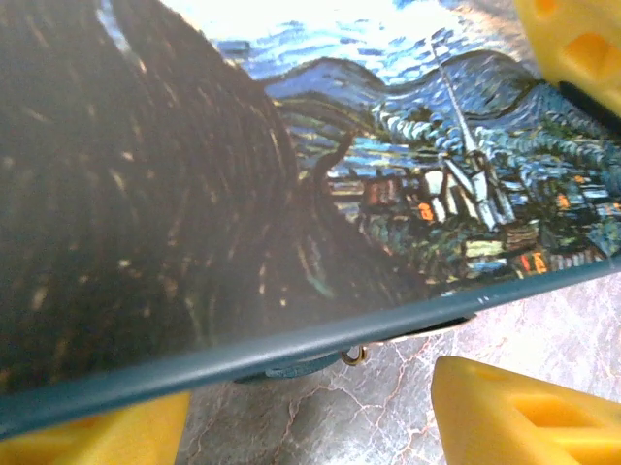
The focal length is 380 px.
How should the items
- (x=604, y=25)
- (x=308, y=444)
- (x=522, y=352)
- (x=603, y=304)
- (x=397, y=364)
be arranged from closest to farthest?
(x=604, y=25), (x=308, y=444), (x=397, y=364), (x=522, y=352), (x=603, y=304)

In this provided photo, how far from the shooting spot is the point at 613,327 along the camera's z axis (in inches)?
7.65

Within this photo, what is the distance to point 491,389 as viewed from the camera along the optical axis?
0.236 feet

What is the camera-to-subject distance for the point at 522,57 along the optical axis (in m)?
0.074

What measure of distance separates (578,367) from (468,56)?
0.171 m

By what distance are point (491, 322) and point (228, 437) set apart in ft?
0.374

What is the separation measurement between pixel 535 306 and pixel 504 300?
0.141m

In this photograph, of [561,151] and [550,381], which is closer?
[561,151]

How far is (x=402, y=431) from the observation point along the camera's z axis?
12.4 centimetres

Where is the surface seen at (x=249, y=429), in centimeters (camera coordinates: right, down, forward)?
(-1.5, 5.4, 10.4)

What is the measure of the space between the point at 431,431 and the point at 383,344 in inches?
1.32

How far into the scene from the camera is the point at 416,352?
0.136 metres

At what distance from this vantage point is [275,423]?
107 mm

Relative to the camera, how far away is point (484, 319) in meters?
0.156

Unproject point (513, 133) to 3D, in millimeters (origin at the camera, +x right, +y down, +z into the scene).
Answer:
(36, -18, 66)

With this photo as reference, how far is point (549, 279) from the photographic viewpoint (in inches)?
2.37

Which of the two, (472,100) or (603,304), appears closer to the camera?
(472,100)

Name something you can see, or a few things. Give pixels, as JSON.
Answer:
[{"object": "padlock", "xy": [296, 364]}]
